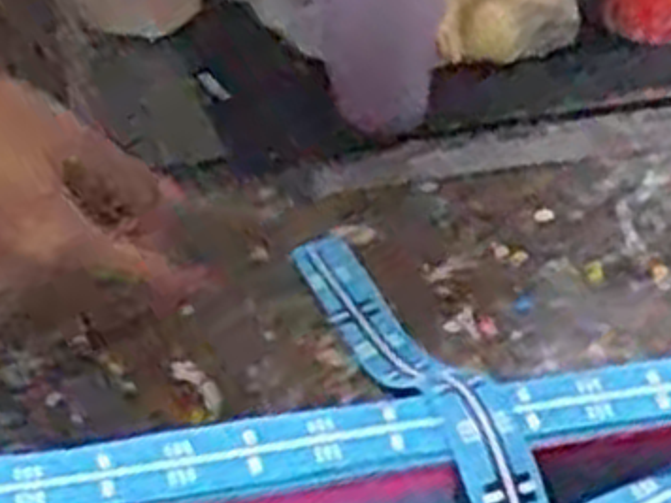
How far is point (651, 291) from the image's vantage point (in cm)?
78.5

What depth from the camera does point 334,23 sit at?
0.941 m

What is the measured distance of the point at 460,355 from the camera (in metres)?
0.754

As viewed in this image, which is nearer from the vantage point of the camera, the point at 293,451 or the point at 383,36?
the point at 293,451

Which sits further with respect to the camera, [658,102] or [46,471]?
[658,102]

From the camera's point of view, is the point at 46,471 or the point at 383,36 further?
the point at 383,36

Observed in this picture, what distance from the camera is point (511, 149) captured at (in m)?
0.894

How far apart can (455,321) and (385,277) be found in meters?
0.057

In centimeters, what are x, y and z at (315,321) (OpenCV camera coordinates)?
(-1.1, 3.8, 80.1)

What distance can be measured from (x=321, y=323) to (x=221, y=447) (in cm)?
16.7

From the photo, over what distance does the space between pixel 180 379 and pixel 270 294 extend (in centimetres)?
8.1

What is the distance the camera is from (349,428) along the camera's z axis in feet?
2.118

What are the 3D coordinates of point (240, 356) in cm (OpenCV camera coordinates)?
(-5.1, 5.7, 78.6)

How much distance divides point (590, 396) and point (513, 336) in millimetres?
104

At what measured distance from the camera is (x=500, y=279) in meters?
0.799

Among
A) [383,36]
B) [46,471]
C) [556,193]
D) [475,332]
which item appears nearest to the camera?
[46,471]

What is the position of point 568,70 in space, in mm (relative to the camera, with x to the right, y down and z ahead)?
(150, -116, 946)

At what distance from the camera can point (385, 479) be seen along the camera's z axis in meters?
0.638

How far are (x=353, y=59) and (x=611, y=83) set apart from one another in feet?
0.545

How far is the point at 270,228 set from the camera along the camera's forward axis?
32.30 inches

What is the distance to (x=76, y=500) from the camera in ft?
2.040

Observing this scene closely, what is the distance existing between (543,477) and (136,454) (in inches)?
7.11

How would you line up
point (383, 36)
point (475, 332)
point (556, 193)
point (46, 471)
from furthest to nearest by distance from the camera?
point (383, 36) → point (556, 193) → point (475, 332) → point (46, 471)
